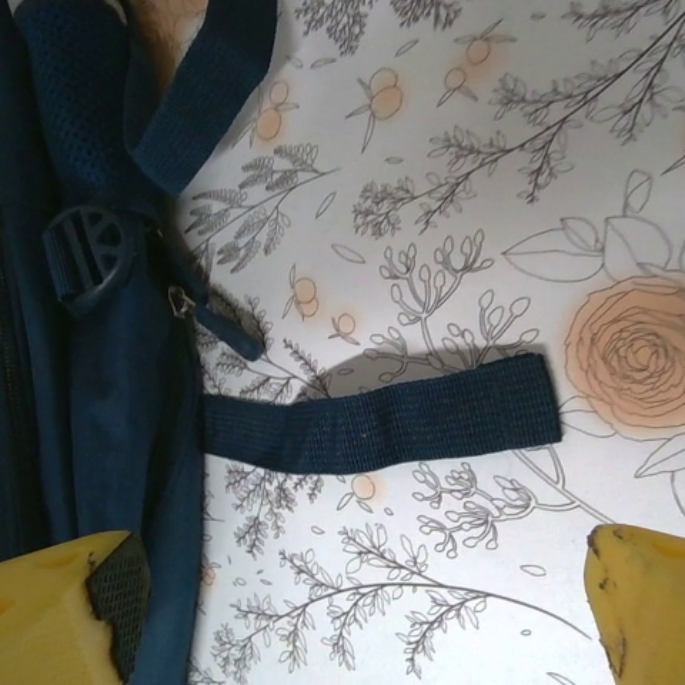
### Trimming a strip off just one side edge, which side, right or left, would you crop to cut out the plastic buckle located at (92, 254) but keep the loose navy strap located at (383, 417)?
left

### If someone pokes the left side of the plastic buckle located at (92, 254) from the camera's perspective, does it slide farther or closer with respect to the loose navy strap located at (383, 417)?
closer

